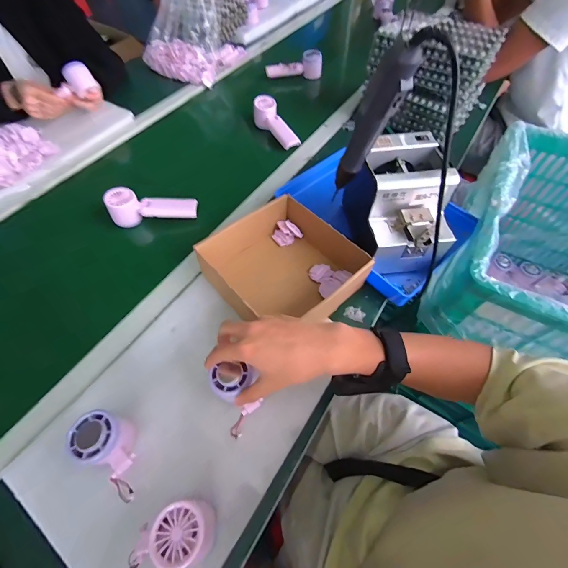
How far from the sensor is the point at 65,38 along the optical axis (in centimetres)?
85.4

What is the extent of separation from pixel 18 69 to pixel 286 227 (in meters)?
0.966

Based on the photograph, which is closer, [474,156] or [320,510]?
[320,510]

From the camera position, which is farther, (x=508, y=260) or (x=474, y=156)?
(x=474, y=156)

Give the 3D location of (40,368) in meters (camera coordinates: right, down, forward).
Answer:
(-0.694, 0.242, 0.848)

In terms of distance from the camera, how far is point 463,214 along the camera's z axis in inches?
21.25

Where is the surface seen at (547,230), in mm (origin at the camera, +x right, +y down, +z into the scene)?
(695, -142, 779)

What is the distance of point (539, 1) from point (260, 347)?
3.385ft

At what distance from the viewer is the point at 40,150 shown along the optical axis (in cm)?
68.8

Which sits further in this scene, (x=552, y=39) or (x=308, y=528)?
(x=552, y=39)

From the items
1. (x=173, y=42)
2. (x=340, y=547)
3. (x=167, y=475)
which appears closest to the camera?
(x=167, y=475)

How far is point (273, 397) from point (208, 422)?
0.096m

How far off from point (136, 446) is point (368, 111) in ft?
1.618

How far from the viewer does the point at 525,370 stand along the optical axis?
28.8 centimetres

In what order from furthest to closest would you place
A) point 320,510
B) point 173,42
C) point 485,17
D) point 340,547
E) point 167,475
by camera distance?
point 173,42
point 485,17
point 320,510
point 340,547
point 167,475

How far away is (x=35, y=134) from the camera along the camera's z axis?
0.715 meters

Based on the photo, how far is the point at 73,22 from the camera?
849 millimetres

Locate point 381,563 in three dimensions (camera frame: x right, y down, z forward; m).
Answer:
(0.112, 0.321, 0.342)

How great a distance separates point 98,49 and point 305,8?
0.803m

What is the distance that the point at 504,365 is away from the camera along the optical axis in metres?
0.299

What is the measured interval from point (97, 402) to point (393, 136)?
23.30 inches

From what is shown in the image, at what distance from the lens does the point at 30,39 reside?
2.625 ft

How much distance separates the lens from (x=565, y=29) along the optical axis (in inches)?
26.07
